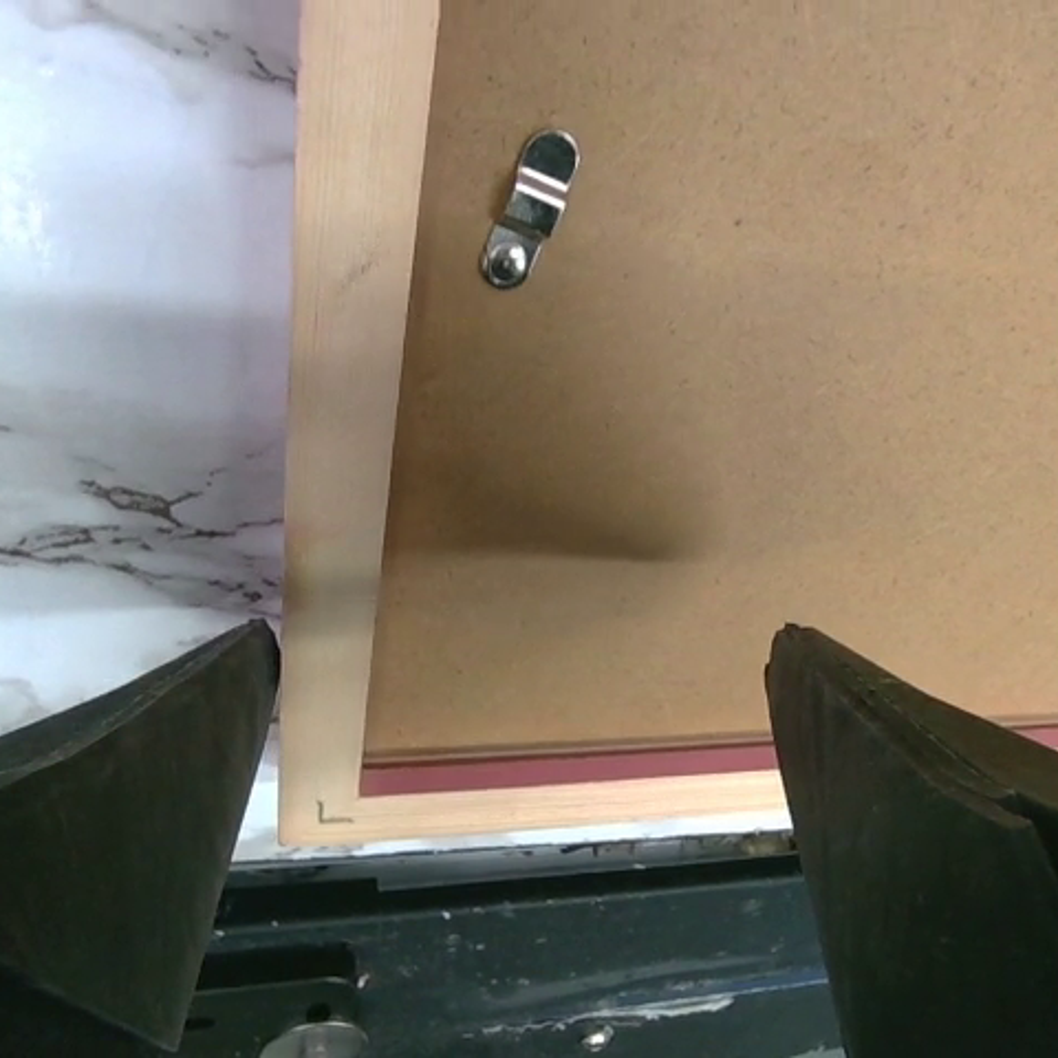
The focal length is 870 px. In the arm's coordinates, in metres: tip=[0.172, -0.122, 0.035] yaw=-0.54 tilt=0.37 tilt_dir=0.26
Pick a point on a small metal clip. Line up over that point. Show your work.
Small metal clip: pixel (536, 208)
Spot straight below the gripper: (506, 591)
Gap right in the image: about 0.008 m
Gap up in the image: about 0.069 m
Image right, in the arm's axes = (cos(yaw), sin(yaw)) = (cos(-0.54), sin(-0.54)) = (0.858, -0.514)
Image up, in the arm's axes = (-sin(yaw), cos(yaw)) = (0.514, 0.858)
Move = gap right * image right + gap up * image up = 0.008 * (0.858, -0.514) + 0.069 * (0.514, 0.858) = (0.042, 0.055) m
New position = tip + move = (0.172, -0.122) + (0.042, 0.055) = (0.214, -0.067) m
Length of the move = sqrt(0.042^2 + 0.055^2) = 0.069 m
Lined up already (within 0.02 m)? 0.069 >= 0.02, so no
